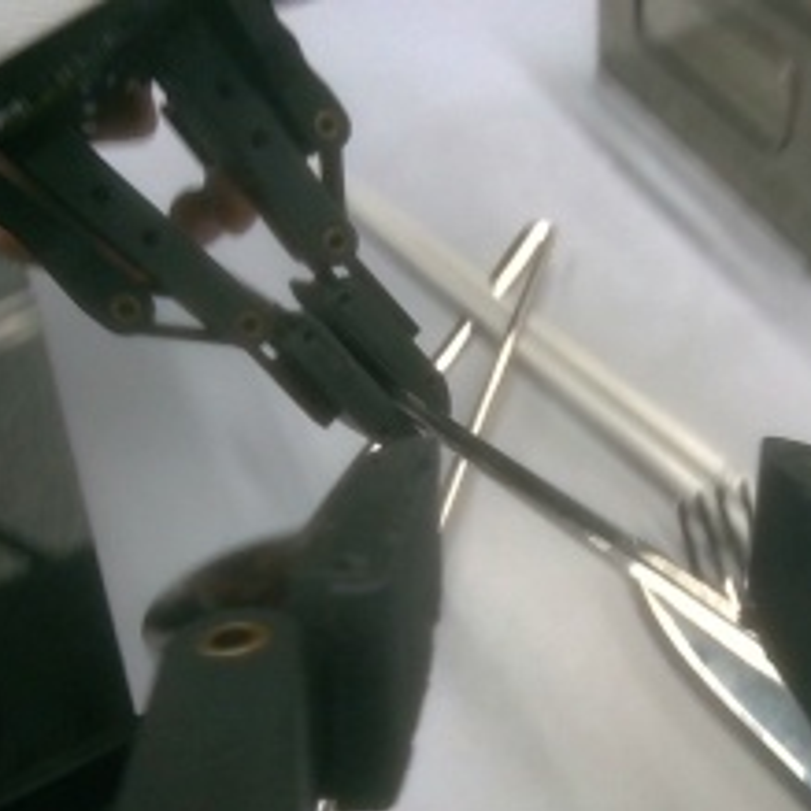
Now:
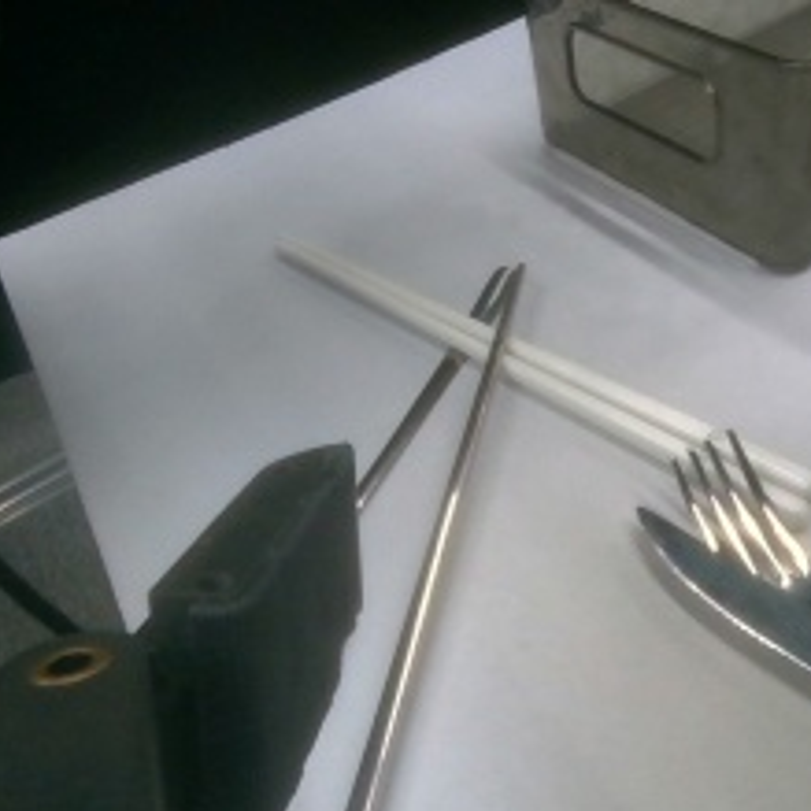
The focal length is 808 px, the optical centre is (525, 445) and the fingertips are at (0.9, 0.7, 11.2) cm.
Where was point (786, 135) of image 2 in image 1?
out of view
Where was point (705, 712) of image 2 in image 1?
[668, 771]
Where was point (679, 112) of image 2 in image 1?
[751, 77]
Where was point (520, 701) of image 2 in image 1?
[488, 728]
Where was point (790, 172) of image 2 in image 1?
out of view
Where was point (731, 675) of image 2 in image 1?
[697, 734]
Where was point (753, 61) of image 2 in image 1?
out of view
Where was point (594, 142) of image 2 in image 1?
[652, 84]
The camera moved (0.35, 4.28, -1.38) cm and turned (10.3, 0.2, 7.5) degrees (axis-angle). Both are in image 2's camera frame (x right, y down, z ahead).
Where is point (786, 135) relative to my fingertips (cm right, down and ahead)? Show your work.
Same point in image 1: out of view, so can't triangulate
Depth by eye ≈ 24.6 cm
Right of the camera = (x - centre x) · depth / focal length = (786 - 525) · 24.6 / 808 = 7.9 cm
Down from the camera = (y - centre y) · depth / focal length = (135 - 445) · 24.6 / 808 = -9.4 cm
From the fingertips = (right, down, depth) - fingertips = (7.9, -9.4, 24.6) - (0.9, 0.7, 11.2) = (7.0, -10.1, 13.4) cm
If I closed now, would that point be between the fingertips? no
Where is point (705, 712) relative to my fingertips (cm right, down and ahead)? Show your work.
Same point in image 1: (668, 771)
Lens distortion: small
Corrected for the turn = (668, 771) rotated by (-10.3, -0.2, -7.5) degrees = (734, 930)
Disparity in y = 930 - 712 = 218 px
Pixels from centre = 930 - 445 = 485 px
Depth = (focal length · move down - pixels from centre · move ahead) / disparity = (808 · 4.28 - 485 · (-1.38)) / 218 = (3458.24 - (-669.3)) / 218 = 4127.54 / 218 = 18.9 cm
Right of the camera = (x - centre x) · depth / focal length = (705 - 525) · 18.9 / 808 = 4.2 cm
Down from the camera = (y - centre y) · depth / focal length = (712 - 445) · 18.9 / 808 = 6.2 cm
From the fingertips = (right, down, depth) - fingertips = (4.2, 6.2, 18.9) - (0.9, 0.7, 11.2) = (3.3, 5.5, 7.7) cm
If I closed now, would that point be between the fingertips? no
